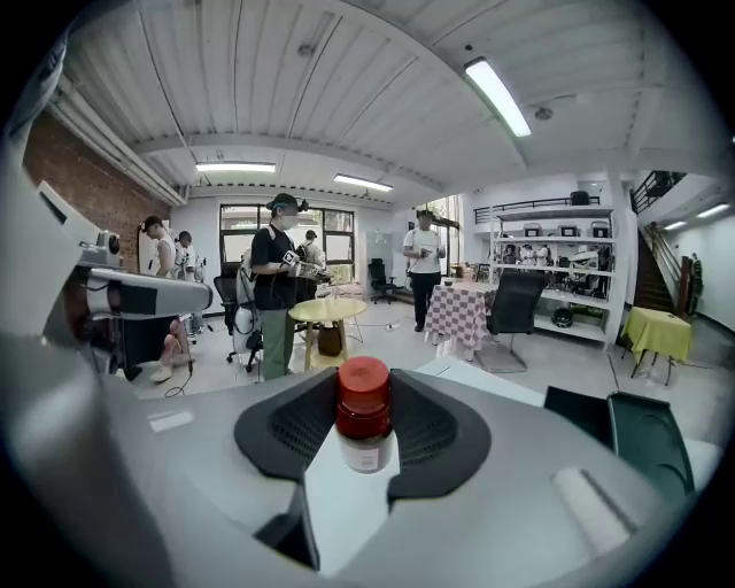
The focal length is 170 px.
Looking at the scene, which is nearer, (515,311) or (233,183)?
(515,311)

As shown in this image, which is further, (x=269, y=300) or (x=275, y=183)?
(x=275, y=183)

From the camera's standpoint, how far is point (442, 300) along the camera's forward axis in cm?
195.2

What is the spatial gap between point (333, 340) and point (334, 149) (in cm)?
281.6

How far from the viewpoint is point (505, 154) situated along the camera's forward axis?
2.023 metres

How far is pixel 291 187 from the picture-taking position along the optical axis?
3768 millimetres

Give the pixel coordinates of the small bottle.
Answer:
(364, 420)

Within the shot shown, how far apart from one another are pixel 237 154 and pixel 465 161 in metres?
4.006

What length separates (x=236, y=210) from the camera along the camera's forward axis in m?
3.480

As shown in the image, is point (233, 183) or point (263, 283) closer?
point (263, 283)

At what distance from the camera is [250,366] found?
1.573m

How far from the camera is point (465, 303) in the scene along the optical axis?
167.4 centimetres

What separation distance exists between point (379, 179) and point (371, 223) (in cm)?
172.8

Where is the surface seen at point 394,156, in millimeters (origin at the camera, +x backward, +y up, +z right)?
(-2638, 2341, 511)

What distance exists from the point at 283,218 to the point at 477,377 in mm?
1406

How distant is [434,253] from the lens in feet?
7.467

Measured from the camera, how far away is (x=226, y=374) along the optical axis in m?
1.453

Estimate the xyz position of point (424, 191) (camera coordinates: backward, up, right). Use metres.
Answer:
(-4.077, 2.545, 1.532)
